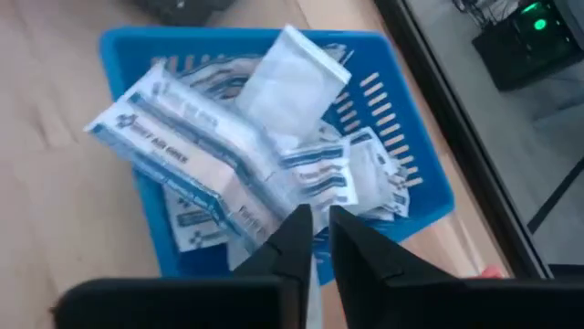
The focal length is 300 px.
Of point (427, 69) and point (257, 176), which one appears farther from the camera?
point (427, 69)

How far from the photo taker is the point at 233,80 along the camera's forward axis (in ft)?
0.440

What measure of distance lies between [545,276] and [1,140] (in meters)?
0.379

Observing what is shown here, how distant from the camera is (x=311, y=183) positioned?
0.443 feet

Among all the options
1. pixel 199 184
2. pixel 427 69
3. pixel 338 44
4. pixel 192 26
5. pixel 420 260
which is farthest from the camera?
pixel 427 69

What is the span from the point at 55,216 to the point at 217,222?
0.252 feet

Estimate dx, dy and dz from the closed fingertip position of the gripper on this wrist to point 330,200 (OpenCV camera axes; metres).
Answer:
(0.007, -0.002, 0.026)

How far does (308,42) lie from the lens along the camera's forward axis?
136mm

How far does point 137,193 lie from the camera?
14.3cm

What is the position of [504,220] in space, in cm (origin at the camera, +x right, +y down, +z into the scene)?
(18.4, 4.8, 25.7)

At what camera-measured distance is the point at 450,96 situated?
0.266 m

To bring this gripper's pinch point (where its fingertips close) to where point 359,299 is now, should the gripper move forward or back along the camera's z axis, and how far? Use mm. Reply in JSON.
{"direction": "back", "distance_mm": 37}

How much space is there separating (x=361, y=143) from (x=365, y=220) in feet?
0.131

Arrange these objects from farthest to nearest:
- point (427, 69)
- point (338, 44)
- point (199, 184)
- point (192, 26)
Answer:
point (427, 69)
point (192, 26)
point (338, 44)
point (199, 184)

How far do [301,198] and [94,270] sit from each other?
9.4 centimetres

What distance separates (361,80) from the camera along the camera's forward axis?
0.181 meters

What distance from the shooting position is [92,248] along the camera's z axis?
12.8cm

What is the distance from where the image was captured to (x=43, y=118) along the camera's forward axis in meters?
0.134

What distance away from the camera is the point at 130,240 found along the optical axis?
0.136m

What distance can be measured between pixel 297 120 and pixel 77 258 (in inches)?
4.43

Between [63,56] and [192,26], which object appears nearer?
[63,56]

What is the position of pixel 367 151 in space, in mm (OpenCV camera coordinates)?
(39, -7, 156)

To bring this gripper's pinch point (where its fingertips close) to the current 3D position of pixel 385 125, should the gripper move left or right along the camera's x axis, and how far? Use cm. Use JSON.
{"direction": "right", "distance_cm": 4.5}

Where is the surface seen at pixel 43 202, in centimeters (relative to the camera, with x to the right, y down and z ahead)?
(-10.7, 1.6, 12.5)

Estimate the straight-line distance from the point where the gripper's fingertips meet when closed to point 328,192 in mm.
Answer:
28

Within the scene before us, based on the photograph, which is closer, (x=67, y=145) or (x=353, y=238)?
(x=353, y=238)

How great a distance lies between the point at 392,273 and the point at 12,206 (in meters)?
0.148
